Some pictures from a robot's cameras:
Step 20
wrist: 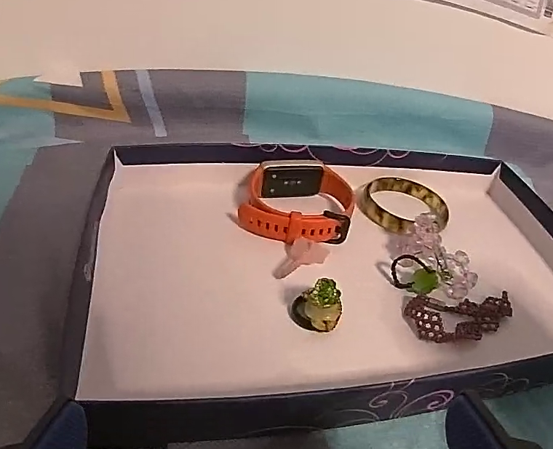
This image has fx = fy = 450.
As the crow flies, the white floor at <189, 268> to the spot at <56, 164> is fifteen centimetres.
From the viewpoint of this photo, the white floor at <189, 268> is twenty-three centimetres away.
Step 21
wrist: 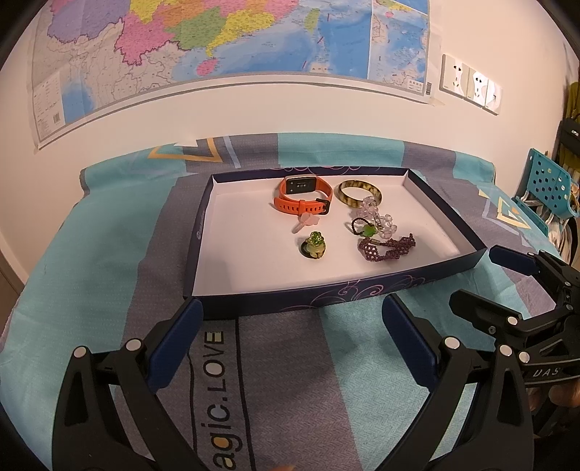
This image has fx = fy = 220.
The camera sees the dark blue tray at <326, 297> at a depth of sixteen centimetres.
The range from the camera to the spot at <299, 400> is eleven centimetres.
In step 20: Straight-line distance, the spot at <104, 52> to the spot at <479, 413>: thirty-eight centimetres.
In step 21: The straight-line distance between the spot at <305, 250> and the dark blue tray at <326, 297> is six centimetres.
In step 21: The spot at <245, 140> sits thirty-five centimetres from the camera.
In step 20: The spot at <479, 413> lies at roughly nine centimetres from the camera.
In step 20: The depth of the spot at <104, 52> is thirty-five centimetres.
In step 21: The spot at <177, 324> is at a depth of eight centimetres.
